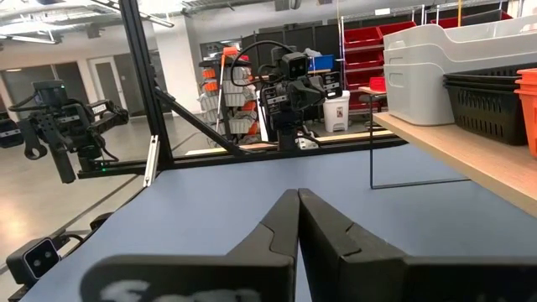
left/right distance from the fingertips to the black basket at column 487, row 109
1. right 20.4 centimeters
2. left 20.4 centimeters

1

If I'm looking through this camera, how far away is the black basket at column 487, row 109?
1. 43.8 centimeters
2. 26.4 centimeters

2

